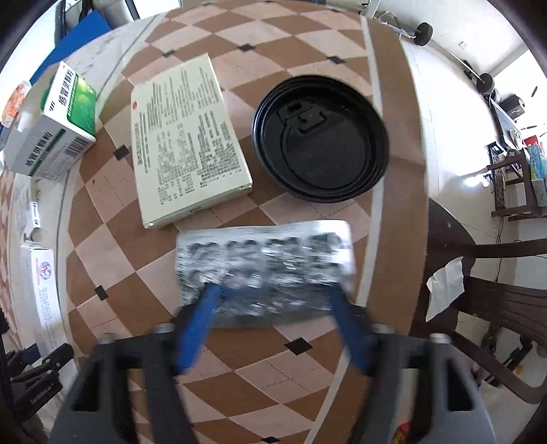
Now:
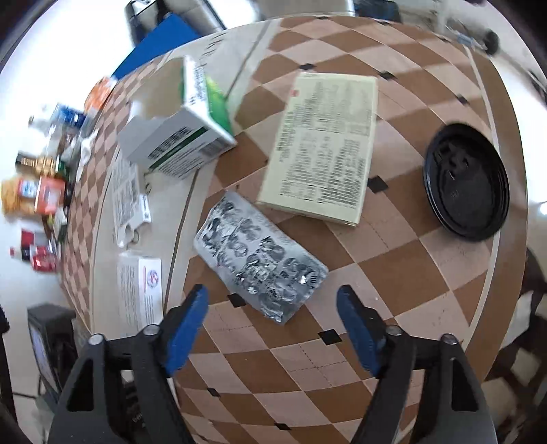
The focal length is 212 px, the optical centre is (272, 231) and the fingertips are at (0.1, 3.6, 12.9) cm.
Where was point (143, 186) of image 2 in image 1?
[34, 193]
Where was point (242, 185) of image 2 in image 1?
[97, 178]
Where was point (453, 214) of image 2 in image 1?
[304, 175]
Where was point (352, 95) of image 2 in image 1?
[188, 76]
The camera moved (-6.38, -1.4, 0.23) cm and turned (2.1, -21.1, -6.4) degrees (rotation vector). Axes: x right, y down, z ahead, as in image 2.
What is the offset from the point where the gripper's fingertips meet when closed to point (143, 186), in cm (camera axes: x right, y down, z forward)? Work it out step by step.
Same point in image 1: (34, 193)
Lens distortion: too large to triangulate
Depth ≈ 22.8 cm
Right of the camera ≈ -16.3 cm
Down from the camera ≈ -5.7 cm
From the fingertips = (right, down, depth) - fingertips = (-16.3, -5.7, 22.8) - (0.1, 3.6, 12.9) = (-16.4, -9.3, 9.9) cm
Between the fingers? no
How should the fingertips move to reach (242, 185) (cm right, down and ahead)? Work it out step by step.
Same point in image 1: (97, 178)
Lens distortion: too large to triangulate
Depth ≈ 17.7 cm
Right of the camera = (x - centre x) × depth / focal length = (242 - 272) × 17.7 / 212 = -2.5 cm
Down from the camera = (y - centre y) × depth / focal length = (185 - 231) × 17.7 / 212 = -3.8 cm
From the fingertips = (right, down, depth) - fingertips = (-2.5, -3.8, 17.7) - (0.1, 3.6, 12.9) = (-2.6, -7.4, 4.8) cm
Between the fingers? no
